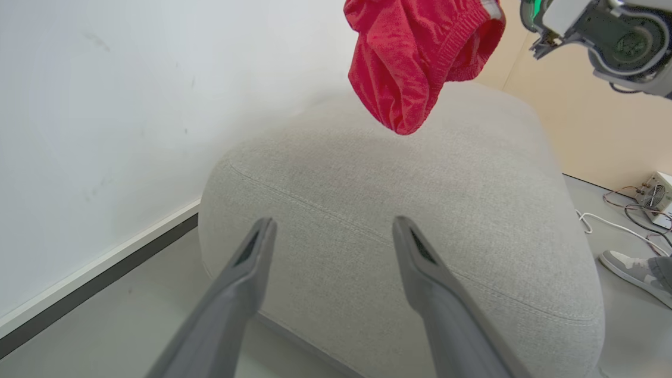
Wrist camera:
Work out how far pixel (551, 64) is from pixel (9, 189).
1. 1689 mm
2. 3557 mm
1
Is the gap between the camera and pixel (292, 227) smaller than 500 mm?
1. Yes
2. No
1
Is distance camera to pixel (585, 250) smaller than 200 mm?
1. Yes
2. No
2
How distant is pixel (585, 250) from pixel (376, 277)?
1. 150 mm
2. 40 mm
3. 290 mm
4. 78 mm
3
Roughly how far is pixel (292, 227) from pixel (519, 71) in the actual scene?
1. 1379 mm
2. 2721 mm
1
Find the distance between pixel (40, 347) and the camera.
1. 137 mm
2. 77 mm
3. 439 mm
4. 245 mm
3
What's the distance from my viewpoint to pixel (9, 189)?
1. 225 mm
2. 368 mm
2
Is pixel (551, 64) out past 800 mm from the camera?
1. No
2. Yes
2
